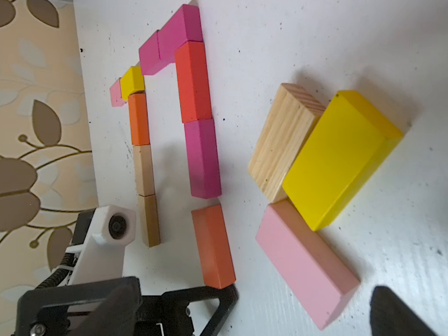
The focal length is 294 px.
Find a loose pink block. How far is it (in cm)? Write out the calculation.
Pixel: (305, 265)
Endpoints: (282, 277), (326, 244)
Size in pixels = √((326 - 282)² + (277 - 244)²) = 55 px
Physical size ≈ 3.1 cm
Distance = focal length × physical size / size in pixels = 294 × 3.1 / 55 = 16.6 cm
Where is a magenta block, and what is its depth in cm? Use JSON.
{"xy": [202, 157], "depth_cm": 22.9}
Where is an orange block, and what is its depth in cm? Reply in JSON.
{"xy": [213, 245], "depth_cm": 22.8}
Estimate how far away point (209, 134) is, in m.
0.232
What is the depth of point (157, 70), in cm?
30.6
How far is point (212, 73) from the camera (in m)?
0.228
